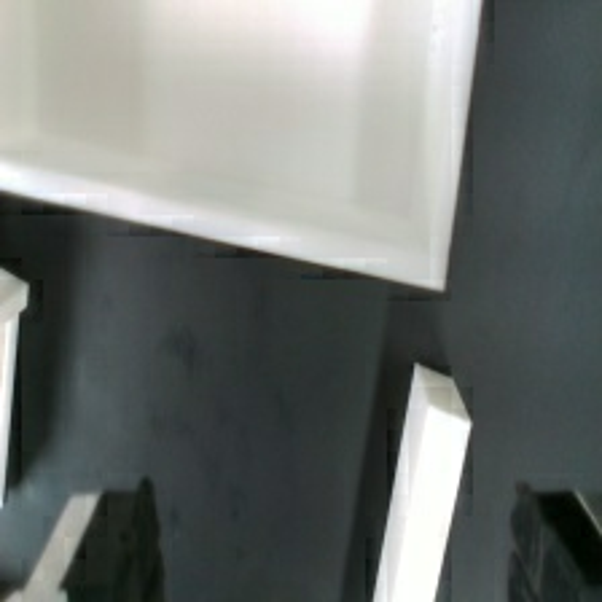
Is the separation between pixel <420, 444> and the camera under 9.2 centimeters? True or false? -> False.
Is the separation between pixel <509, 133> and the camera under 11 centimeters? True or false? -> False.
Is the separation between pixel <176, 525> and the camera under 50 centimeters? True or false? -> True.
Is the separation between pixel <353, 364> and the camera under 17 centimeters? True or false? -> False.
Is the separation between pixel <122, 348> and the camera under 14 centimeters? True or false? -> False.
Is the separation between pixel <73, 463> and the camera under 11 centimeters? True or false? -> False.
